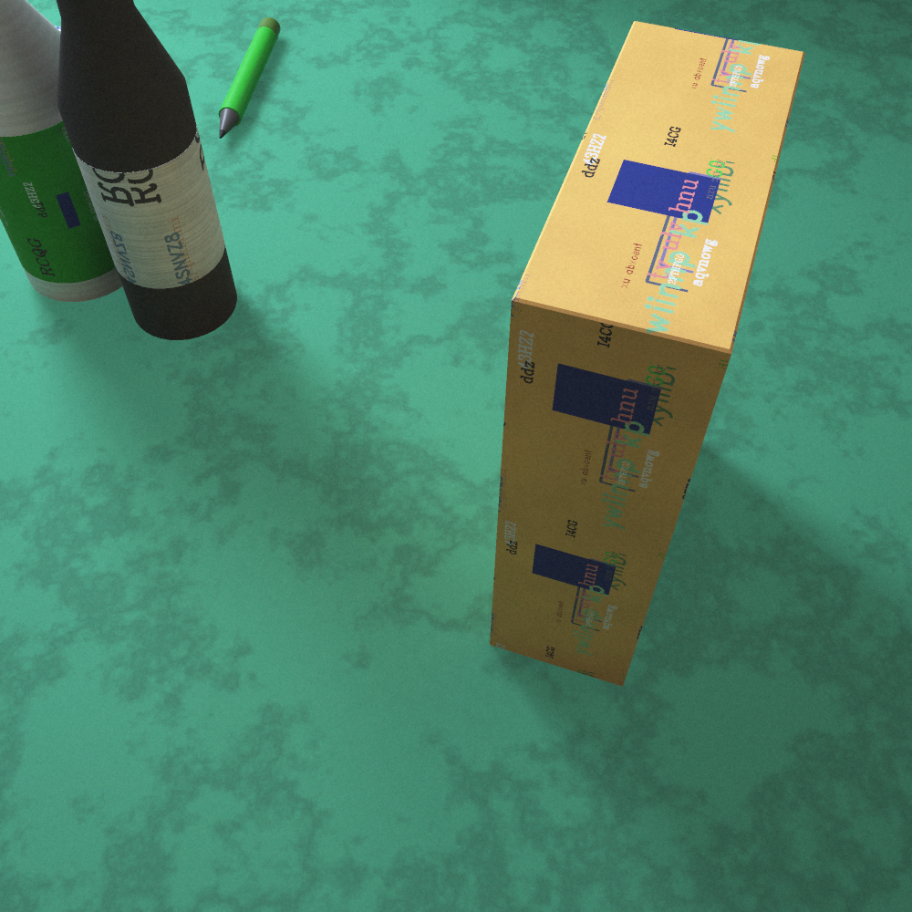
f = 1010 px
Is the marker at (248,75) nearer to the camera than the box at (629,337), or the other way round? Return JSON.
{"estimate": "box"}
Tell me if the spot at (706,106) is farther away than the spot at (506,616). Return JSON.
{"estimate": false}
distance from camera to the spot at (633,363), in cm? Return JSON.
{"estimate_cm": 28.5}
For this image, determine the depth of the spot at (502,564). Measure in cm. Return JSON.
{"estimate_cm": 39.6}
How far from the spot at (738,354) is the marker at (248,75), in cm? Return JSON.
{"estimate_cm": 38.9}
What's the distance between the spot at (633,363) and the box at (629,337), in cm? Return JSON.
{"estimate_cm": 1.0}
